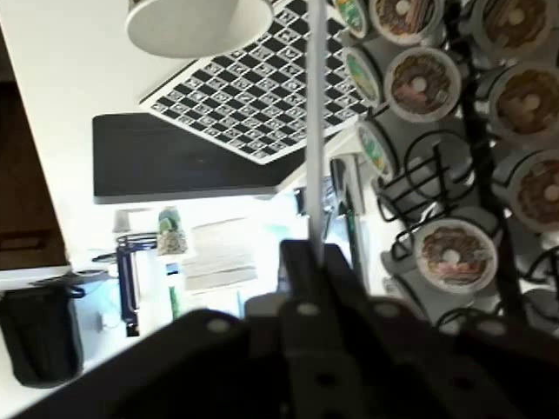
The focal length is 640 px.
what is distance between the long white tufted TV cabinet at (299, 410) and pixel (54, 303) Long white tufted TV cabinet not found.
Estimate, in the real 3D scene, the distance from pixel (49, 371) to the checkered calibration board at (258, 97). 2.68 meters.
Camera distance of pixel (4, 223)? 2.65 meters.
